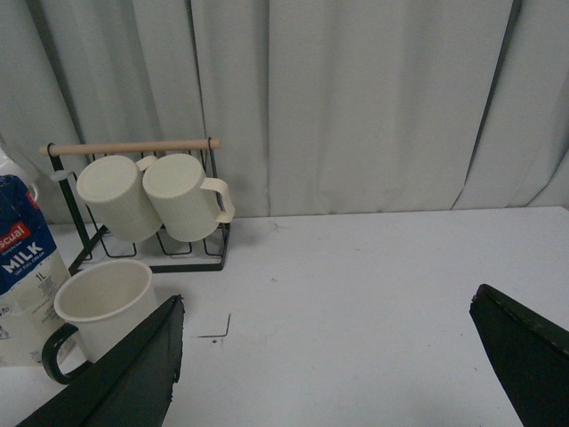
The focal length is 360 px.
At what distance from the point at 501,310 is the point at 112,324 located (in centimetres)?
34.1

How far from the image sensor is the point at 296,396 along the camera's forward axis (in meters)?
0.35

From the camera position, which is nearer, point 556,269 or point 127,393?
point 127,393

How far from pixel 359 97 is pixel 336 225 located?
0.22 m

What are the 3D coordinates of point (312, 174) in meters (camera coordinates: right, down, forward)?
(0.046, -0.073, 0.601)

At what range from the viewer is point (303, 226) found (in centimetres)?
63.1

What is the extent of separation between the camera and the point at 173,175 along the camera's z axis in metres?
0.44

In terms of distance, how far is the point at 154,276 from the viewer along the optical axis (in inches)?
20.49

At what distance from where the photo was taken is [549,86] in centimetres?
50.8

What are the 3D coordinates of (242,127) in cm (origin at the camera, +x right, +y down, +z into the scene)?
(-6.6, -13.9, 54.5)

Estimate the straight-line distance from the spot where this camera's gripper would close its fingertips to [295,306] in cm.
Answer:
37.4

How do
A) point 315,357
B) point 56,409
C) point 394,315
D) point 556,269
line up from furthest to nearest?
point 556,269
point 394,315
point 315,357
point 56,409

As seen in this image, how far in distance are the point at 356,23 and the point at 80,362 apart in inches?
21.07

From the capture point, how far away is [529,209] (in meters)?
0.67

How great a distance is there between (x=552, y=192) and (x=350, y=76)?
0.45 metres

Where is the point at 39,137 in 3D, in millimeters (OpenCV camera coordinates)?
(-379, -124, 541)

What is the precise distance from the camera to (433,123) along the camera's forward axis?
1.794 ft

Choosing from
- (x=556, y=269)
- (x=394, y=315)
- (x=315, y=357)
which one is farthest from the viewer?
(x=556, y=269)

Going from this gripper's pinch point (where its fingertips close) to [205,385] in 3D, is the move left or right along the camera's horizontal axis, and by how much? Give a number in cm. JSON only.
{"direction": "left", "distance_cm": 9.0}

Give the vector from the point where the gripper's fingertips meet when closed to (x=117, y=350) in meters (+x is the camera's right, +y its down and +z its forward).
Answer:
(-0.044, 0.006, -0.024)

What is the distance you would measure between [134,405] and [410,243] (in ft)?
1.84

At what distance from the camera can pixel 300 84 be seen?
19.81 inches

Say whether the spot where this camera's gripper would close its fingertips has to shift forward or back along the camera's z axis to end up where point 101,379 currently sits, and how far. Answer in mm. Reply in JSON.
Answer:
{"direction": "back", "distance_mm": 33}

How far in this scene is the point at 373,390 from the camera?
0.36 m

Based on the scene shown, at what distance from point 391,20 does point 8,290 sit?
53.5 cm

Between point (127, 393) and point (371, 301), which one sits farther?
point (371, 301)

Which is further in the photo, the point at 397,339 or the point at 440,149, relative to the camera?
the point at 440,149
